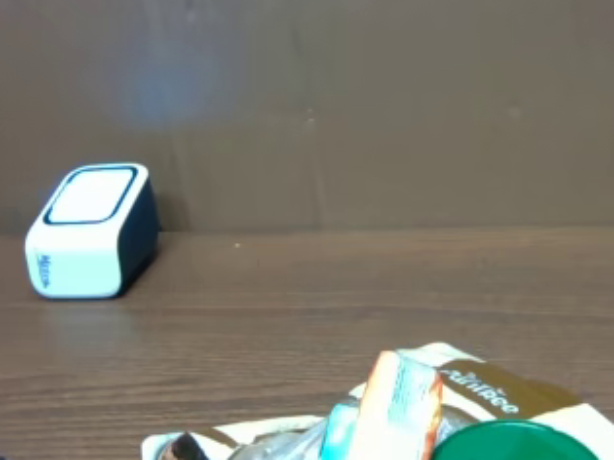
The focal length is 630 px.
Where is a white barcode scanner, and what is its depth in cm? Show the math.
Position in the image: (90, 242)
Opposite edges: (30, 230), (158, 230)
Span in the image = 158 - 30 = 128 px
Real span ~ 11.4 cm
Distance from the camera = focal length * real span / span in the image = 630 * 11.4 / 128 = 56.1 cm
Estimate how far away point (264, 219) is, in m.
0.672
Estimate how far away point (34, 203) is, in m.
0.734
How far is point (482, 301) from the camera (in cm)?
49.3
